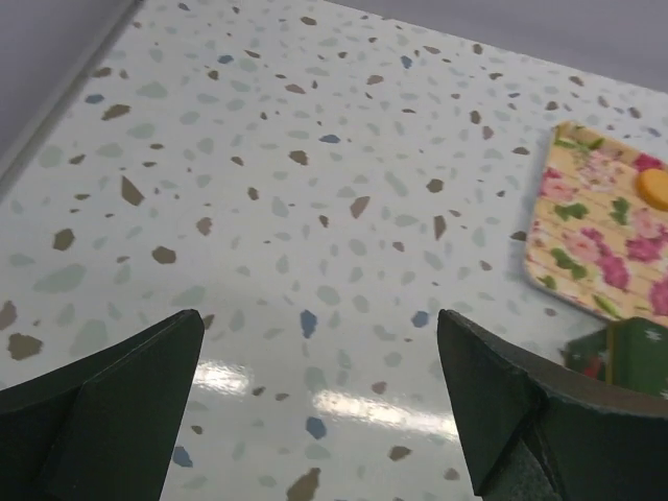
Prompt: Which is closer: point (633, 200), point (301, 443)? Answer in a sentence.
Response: Point (301, 443) is closer to the camera.

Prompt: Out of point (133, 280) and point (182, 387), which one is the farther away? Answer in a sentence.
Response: My answer is point (133, 280).

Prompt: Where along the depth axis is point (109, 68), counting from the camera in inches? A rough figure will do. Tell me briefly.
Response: Looks like 15 in.

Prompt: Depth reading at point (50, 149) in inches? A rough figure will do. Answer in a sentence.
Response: Point (50, 149) sits about 13 in away.

